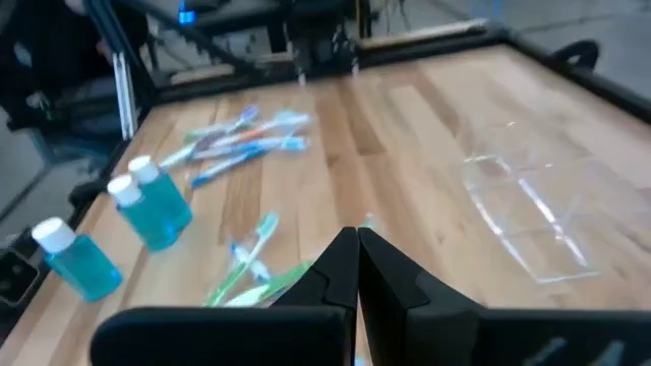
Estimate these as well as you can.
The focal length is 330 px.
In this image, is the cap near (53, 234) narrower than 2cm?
No
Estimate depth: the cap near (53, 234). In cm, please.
27.1cm
